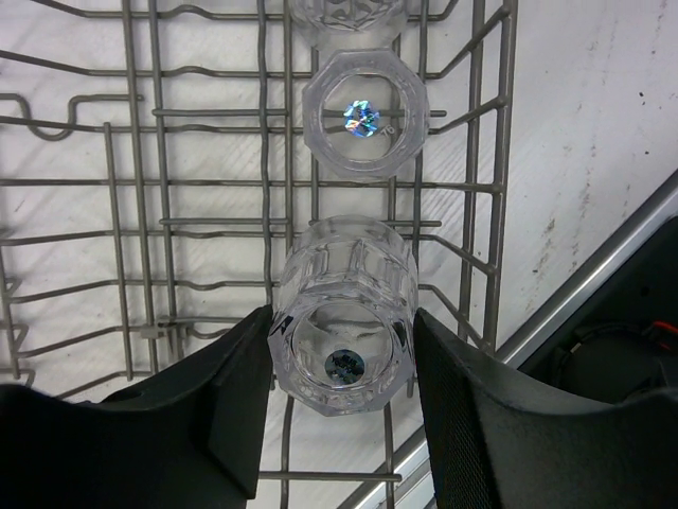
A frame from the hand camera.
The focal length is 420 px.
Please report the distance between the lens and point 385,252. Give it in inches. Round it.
6 in
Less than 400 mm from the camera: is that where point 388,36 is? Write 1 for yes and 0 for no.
1
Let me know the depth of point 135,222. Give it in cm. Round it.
24 cm
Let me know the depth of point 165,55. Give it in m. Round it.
0.22 m
